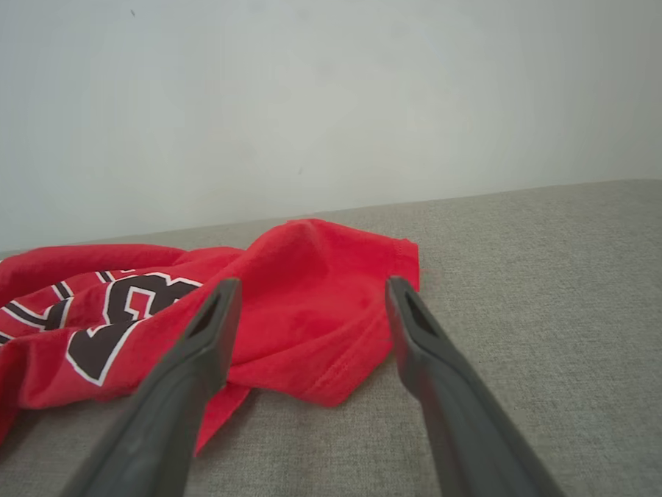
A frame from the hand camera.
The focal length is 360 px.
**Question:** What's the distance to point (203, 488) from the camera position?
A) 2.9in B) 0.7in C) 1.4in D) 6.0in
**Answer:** D) 6.0in

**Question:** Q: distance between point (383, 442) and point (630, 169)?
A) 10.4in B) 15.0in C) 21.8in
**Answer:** C) 21.8in

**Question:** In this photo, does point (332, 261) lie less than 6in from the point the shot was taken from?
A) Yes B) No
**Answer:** B) No

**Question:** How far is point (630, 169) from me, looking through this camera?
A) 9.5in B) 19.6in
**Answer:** B) 19.6in

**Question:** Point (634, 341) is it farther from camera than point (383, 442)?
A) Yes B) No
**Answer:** A) Yes

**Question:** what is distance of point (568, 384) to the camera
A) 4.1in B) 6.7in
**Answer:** B) 6.7in

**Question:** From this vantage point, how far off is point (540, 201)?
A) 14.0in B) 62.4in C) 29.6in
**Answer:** A) 14.0in

